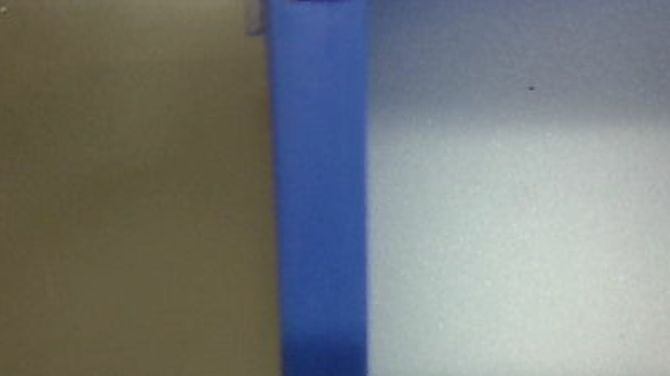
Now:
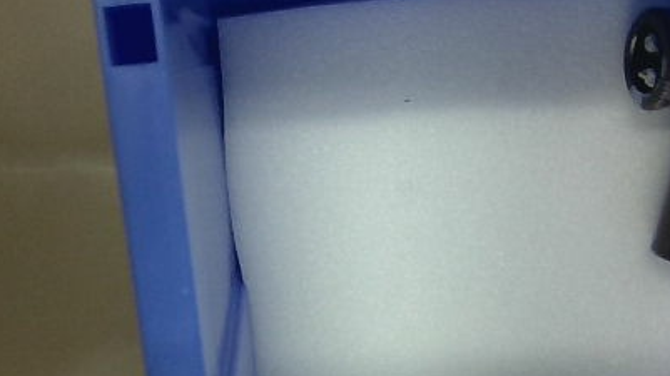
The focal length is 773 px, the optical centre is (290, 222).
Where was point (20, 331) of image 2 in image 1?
[60, 164]
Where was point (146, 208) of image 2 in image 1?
moved
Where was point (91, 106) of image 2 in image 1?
out of view
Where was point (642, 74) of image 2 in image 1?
moved
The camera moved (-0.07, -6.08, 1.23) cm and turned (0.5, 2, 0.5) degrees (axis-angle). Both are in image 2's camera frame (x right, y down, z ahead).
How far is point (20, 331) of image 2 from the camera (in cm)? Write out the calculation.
Match in image 1: (60, 164)
Lens distortion: small
With the camera's turn undone = (60, 164) rotated by (-0.5, -2, -0.5) degrees = (30, 172)
Parallax in y = 172 - 331 = -159 px
Pixels from centre = 172 - 222 = -50 px
Depth = (focal length * move down - pixels from centre * move ahead) / parallax = (773 * (-6.08) - (-50) * 1.23) / (-159) = (-4699.84 - (-61.5)) / (-159) = -4638.34 / (-159) = 29.2 cm
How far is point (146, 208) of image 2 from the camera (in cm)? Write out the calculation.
Match in image 1: it moved, so can't triangulate
Depth by eye ~ 13.8 cm
